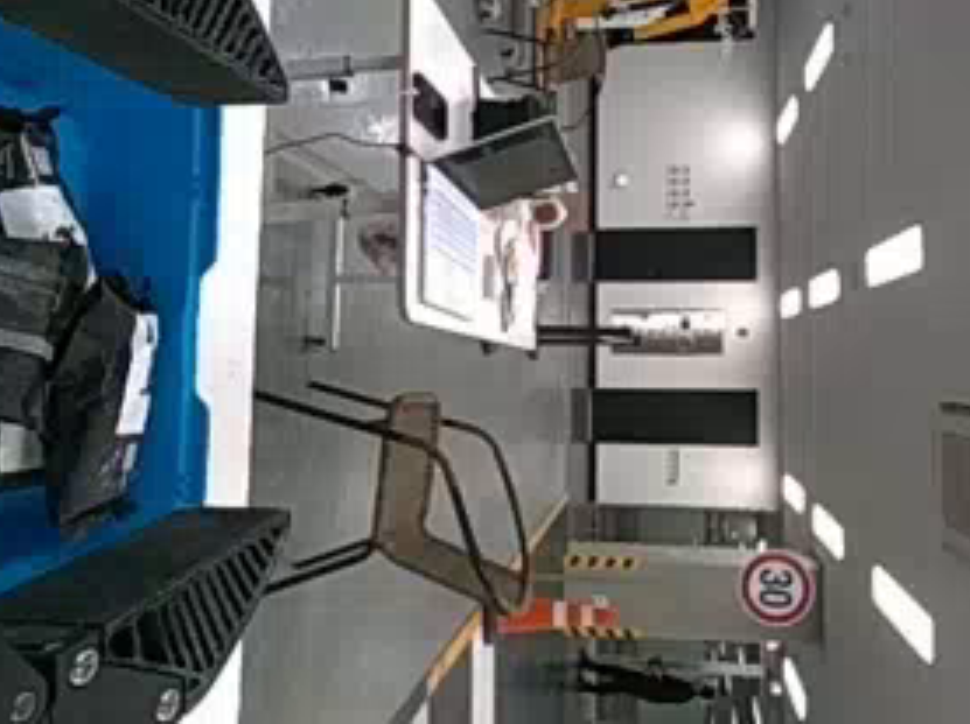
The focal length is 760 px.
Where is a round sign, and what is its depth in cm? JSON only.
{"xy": [779, 589], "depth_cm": 465.0}
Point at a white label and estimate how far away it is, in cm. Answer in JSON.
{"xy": [145, 334], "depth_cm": 39.8}
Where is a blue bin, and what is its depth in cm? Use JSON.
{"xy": [138, 141], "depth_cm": 46.3}
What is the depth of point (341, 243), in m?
2.403
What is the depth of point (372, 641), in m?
2.891
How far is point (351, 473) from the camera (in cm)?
270.2
